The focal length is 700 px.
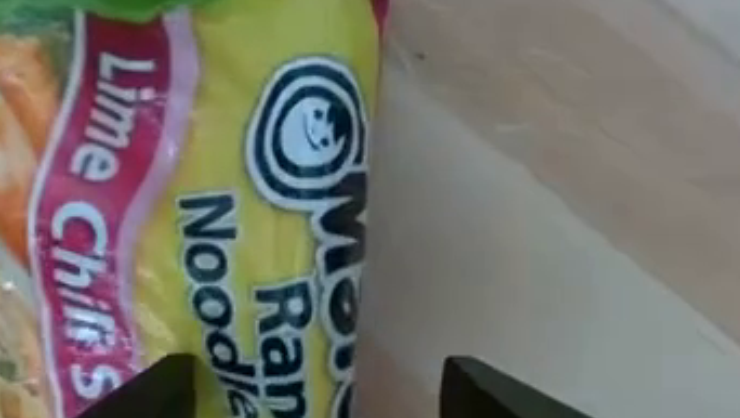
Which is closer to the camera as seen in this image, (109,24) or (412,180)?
(109,24)

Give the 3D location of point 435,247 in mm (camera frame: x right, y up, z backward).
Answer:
(12, -8, -140)

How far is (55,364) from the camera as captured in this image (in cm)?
10.4

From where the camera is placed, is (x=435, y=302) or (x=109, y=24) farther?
(x=435, y=302)

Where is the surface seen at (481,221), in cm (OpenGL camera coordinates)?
(2.0, -0.3, -13.8)

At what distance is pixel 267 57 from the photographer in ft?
0.311

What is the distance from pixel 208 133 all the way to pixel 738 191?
9.3 cm

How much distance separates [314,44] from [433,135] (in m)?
0.047

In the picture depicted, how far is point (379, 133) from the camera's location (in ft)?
0.452

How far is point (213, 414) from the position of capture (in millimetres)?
101

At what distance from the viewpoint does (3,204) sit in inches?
4.00

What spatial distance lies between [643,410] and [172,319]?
93mm

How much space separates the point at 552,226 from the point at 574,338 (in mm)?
22

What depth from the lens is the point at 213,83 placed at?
95mm

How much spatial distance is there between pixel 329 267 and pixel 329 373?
16 mm

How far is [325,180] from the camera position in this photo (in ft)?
0.315

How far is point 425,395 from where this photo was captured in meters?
0.145

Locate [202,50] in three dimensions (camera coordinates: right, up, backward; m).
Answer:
(-0.023, 0.022, -0.095)

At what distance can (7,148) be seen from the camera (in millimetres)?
100
